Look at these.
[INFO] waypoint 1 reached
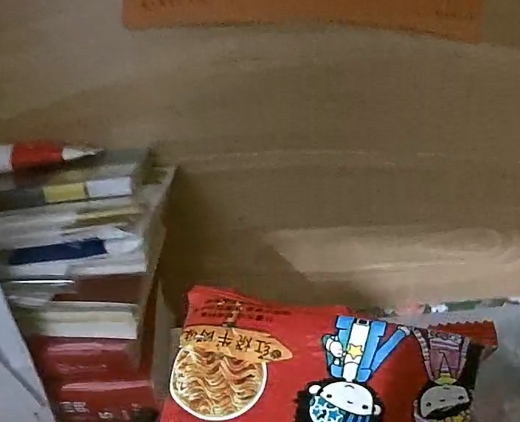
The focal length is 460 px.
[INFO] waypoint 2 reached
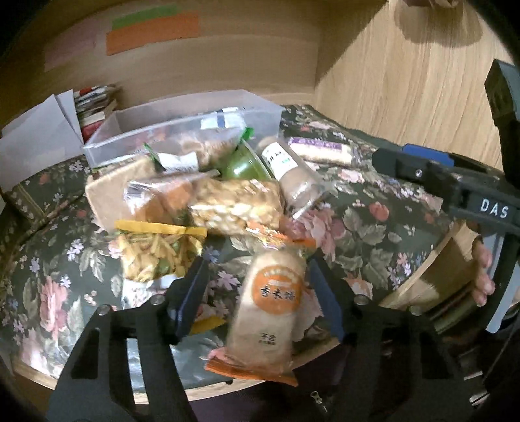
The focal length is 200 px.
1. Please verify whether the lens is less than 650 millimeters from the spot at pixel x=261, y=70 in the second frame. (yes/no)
yes
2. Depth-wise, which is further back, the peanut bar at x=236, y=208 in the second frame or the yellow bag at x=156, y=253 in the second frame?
the peanut bar
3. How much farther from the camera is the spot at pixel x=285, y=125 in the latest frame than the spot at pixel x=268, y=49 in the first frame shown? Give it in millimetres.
129 millimeters
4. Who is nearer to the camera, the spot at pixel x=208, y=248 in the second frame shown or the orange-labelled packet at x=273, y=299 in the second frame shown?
the orange-labelled packet at x=273, y=299 in the second frame shown
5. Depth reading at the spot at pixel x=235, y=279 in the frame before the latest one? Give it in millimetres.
roughly 313 millimeters
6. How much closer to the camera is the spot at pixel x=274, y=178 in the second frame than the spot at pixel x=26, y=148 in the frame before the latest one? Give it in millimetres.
40 millimeters
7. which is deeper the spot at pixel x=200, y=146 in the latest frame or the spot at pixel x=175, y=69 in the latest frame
the spot at pixel x=175, y=69 in the latest frame
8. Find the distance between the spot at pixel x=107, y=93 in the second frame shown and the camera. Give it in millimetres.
roughly 230 millimeters
